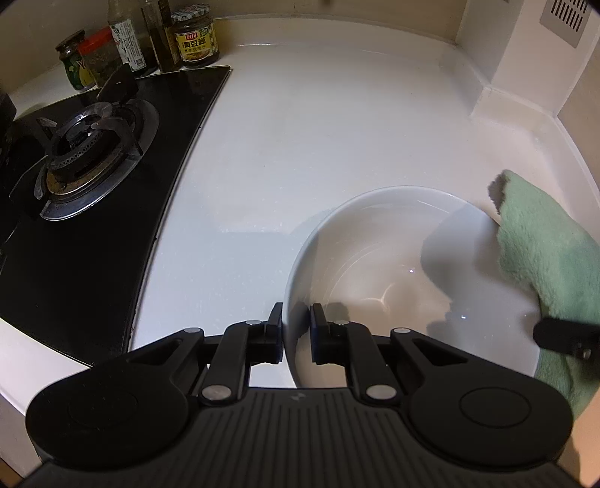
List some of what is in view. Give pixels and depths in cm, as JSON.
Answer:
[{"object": "bowl", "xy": [374, 270], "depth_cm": 18.5}]

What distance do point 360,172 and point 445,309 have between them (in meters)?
0.145

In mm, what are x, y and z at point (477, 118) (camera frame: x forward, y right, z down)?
(309, 251, -181)

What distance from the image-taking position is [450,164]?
10.47 inches

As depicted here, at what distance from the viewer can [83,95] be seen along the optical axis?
34.2 cm

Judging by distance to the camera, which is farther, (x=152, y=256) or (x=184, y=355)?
(x=152, y=256)

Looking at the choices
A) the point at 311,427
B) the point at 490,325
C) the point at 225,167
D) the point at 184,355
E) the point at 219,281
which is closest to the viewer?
the point at 311,427

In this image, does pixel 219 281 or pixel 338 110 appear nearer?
pixel 219 281

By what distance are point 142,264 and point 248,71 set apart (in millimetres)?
298

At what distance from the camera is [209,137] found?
0.902 feet

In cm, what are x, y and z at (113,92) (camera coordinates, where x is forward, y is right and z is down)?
(26.5, -24.5, -20.1)

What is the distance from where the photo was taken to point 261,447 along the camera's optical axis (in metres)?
0.044

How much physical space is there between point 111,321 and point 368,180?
0.257 m

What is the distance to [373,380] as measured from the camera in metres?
0.064

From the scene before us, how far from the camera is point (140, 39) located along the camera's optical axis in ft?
0.960

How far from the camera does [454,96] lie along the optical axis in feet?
1.080

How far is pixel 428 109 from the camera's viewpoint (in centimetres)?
30.8

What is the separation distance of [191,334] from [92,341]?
16.8 centimetres
